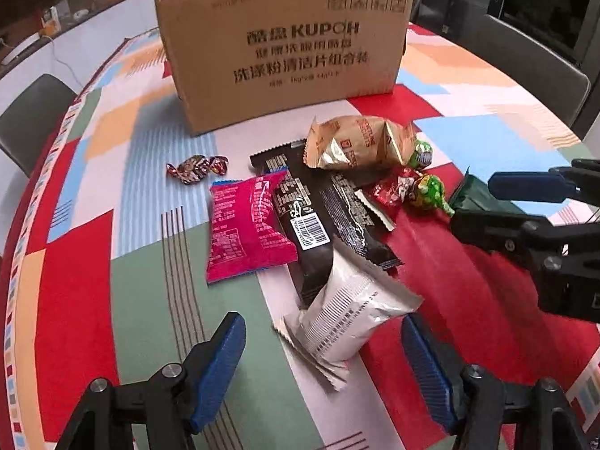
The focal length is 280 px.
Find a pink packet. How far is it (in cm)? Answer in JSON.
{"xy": [248, 228], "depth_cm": 14.8}
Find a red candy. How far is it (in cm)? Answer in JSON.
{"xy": [389, 189], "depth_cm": 18.0}
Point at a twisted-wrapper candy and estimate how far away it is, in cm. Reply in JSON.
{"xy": [198, 168], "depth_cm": 19.2}
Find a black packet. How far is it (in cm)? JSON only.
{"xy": [321, 218], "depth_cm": 16.9}
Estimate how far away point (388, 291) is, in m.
0.12
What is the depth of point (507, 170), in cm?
22.6
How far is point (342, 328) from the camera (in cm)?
11.8
